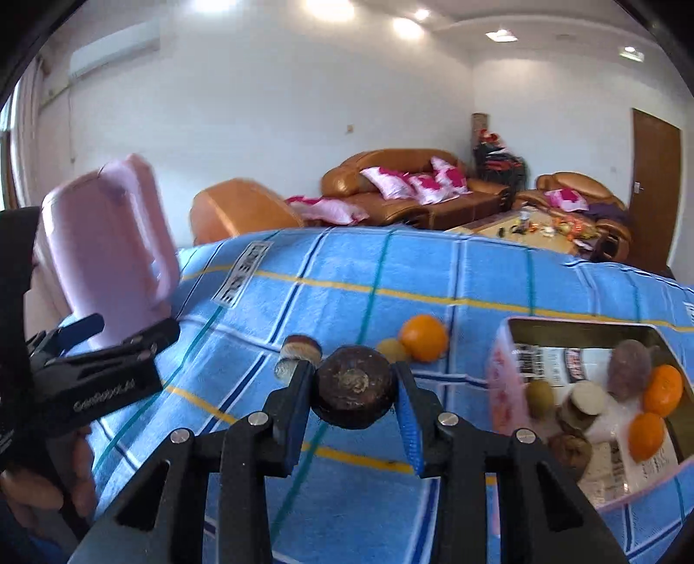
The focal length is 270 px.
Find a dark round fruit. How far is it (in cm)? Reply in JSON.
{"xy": [355, 388], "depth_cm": 10.1}
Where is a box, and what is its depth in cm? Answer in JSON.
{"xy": [524, 336], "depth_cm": 18.3}
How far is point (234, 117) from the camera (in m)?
1.613
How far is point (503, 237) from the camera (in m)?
1.263
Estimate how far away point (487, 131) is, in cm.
293.4
